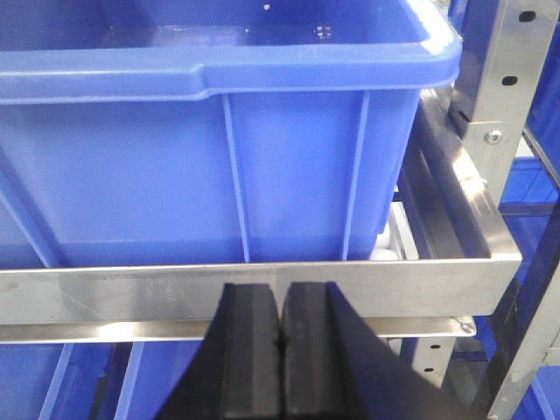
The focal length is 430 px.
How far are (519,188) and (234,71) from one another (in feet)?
3.792

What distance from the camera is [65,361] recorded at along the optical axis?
0.666 metres

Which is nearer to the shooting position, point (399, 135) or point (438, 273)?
point (399, 135)

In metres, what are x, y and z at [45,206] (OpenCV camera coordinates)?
(-0.141, 0.007, 0.264)

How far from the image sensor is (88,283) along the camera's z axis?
29.9cm

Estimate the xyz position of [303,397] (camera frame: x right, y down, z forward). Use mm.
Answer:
(4, 36, 77)

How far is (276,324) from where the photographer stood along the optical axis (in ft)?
0.317

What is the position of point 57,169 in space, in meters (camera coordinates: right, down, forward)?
(-0.124, -0.014, 0.243)

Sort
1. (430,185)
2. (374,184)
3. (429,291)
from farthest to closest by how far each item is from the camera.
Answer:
1. (430,185)
2. (429,291)
3. (374,184)

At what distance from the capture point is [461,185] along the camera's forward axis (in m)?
0.341

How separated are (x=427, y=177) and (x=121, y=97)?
29.8cm

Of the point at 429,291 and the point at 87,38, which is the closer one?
the point at 429,291

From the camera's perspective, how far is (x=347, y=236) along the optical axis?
27.5 cm

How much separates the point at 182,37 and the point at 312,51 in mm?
467

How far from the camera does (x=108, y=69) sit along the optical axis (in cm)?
18.5

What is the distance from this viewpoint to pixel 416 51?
0.628 feet

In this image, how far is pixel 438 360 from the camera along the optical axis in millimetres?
509

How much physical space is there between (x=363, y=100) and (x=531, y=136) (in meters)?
0.713

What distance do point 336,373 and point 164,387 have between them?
2.428 feet

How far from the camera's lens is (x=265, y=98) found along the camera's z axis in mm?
209

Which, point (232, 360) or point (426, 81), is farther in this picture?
point (426, 81)

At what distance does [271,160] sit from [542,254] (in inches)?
14.00

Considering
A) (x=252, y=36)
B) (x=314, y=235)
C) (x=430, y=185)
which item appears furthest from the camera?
(x=252, y=36)
